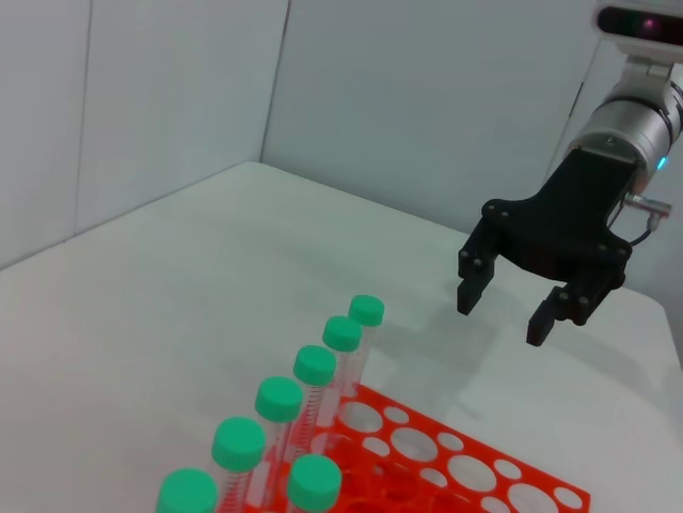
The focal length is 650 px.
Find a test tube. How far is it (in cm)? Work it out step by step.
Location: (238, 448)
Edges: (211, 464), (257, 464)
Size in pixels = 257 - 211 = 46 px
Real size ~ 1.8 cm
Depth = focal length * real size / size in pixels = 650 * 1.8 / 46 = 25.4 cm
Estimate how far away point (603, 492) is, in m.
0.472
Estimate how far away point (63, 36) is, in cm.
50.4
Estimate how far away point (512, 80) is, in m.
0.795
